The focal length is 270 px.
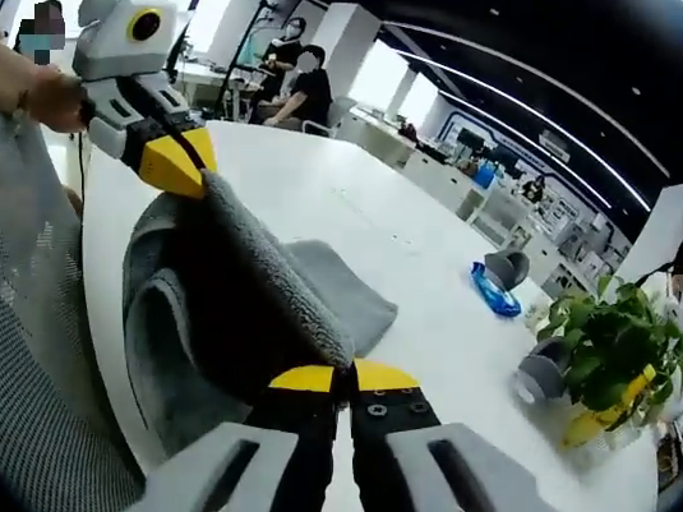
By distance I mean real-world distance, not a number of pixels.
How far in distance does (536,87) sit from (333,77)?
139.54 inches

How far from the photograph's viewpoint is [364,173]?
942 millimetres

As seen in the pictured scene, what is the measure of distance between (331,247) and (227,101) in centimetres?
227.5

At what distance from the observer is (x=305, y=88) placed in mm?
1895

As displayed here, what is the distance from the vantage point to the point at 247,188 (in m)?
0.50

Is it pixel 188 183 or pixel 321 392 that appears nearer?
pixel 321 392

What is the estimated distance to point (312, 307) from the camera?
11.7 centimetres

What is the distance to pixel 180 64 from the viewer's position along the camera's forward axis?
6.117 ft

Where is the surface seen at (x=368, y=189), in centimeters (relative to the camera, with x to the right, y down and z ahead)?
(8.2, -20.2, 80.2)

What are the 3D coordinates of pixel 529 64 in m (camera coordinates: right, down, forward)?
(2.768, -2.716, 2.422)

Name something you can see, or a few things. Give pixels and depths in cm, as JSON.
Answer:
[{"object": "white table", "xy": [347, 217], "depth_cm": 58.4}]

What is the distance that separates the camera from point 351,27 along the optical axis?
10.731ft

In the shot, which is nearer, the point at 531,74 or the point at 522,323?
the point at 522,323

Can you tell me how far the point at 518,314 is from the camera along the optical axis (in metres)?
0.58

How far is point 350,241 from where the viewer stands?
50.9 cm

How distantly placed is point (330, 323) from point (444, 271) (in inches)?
21.08

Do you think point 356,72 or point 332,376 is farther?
point 356,72

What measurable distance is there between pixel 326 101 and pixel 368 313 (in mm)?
2203
